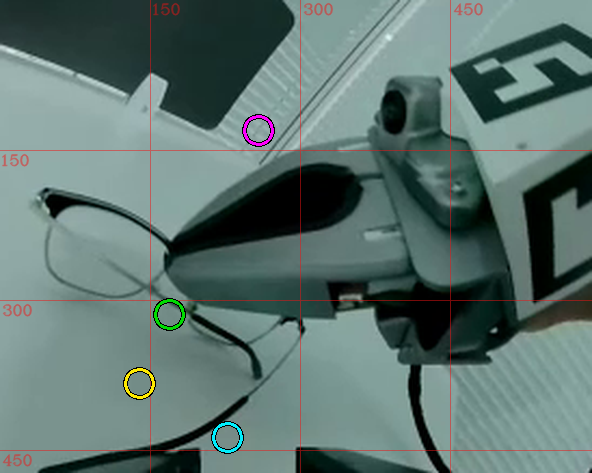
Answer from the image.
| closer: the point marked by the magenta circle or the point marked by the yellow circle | point marked by the yellow circle |
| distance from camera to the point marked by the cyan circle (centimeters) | 13 |
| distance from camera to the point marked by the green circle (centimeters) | 17 |
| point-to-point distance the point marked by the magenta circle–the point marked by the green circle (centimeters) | 56 |
